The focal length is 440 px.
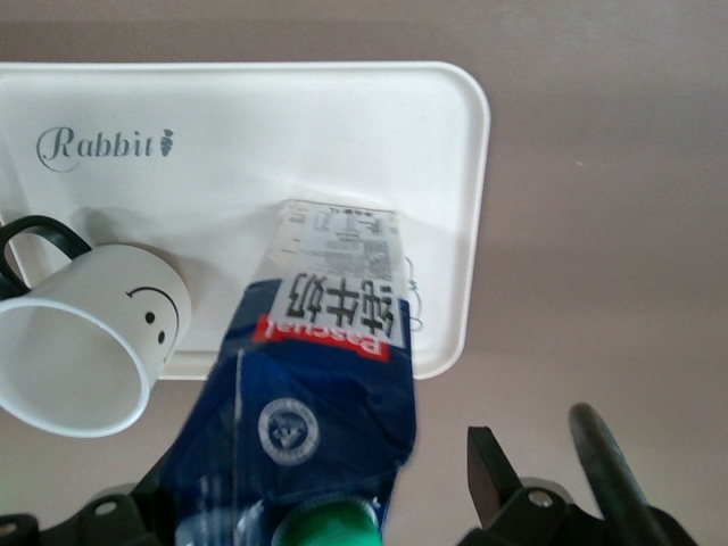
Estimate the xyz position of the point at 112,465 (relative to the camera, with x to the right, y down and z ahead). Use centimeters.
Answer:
(-23.6, 17.7, 40.4)

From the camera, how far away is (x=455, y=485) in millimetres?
414

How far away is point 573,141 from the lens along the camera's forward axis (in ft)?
0.894

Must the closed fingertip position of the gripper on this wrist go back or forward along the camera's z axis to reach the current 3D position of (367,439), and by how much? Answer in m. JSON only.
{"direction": "back", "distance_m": 0.035}

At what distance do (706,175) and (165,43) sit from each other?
343mm

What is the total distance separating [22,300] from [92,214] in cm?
8.7

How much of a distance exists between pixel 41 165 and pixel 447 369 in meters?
0.316

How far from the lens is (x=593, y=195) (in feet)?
0.944

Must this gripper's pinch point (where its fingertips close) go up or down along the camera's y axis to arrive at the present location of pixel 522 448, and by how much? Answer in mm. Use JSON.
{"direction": "down", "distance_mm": 96}

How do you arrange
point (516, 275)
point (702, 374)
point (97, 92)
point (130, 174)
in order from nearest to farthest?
1. point (97, 92)
2. point (130, 174)
3. point (516, 275)
4. point (702, 374)

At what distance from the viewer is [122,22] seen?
244 millimetres

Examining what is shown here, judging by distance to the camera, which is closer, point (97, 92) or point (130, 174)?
point (97, 92)

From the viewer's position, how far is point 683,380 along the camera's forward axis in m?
0.356

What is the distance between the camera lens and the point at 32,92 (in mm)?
258

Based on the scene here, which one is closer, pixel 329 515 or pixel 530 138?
pixel 329 515

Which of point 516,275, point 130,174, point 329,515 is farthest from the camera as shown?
point 516,275

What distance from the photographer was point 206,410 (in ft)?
0.434

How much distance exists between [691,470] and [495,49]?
1.357ft

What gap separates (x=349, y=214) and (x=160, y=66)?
138 millimetres

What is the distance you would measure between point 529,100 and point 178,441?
0.835 ft

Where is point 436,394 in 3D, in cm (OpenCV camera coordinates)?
(5.8, 9.9, 36.3)

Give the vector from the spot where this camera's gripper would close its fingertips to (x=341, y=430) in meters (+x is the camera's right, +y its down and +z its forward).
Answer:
(0.003, -0.014, -0.034)

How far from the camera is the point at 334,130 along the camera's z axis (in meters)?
0.267

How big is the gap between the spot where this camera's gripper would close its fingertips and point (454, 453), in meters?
0.267

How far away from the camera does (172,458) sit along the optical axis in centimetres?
12.5

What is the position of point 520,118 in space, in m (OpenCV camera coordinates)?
(0.094, -0.095, 0.267)

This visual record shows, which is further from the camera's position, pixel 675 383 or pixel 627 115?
pixel 675 383
